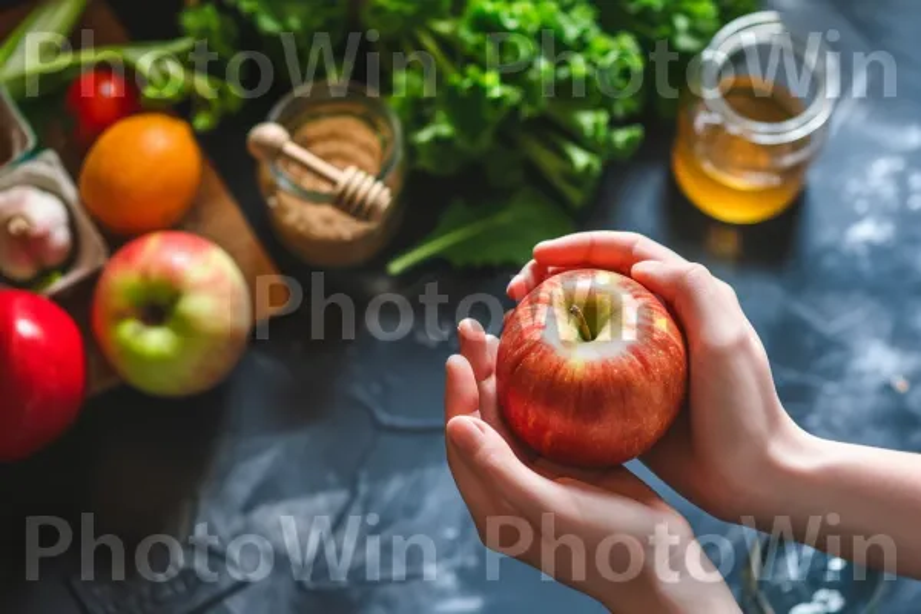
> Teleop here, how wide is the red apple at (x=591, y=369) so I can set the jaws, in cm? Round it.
8 centimetres.
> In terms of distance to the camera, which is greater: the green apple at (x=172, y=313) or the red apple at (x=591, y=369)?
The green apple.
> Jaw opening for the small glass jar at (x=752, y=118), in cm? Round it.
7 centimetres.
